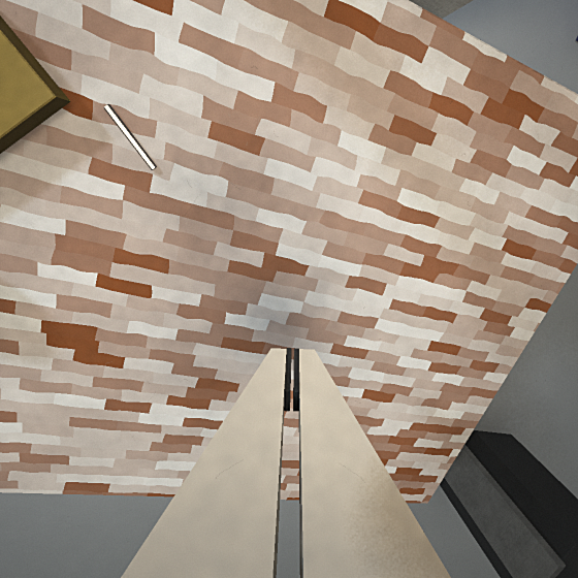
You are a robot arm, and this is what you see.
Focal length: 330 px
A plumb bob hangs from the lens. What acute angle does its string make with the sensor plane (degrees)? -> approximately 65 deg
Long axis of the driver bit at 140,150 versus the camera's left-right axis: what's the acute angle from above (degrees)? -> approximately 58 deg
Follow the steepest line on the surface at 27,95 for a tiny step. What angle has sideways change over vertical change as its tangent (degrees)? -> approximately 90 deg
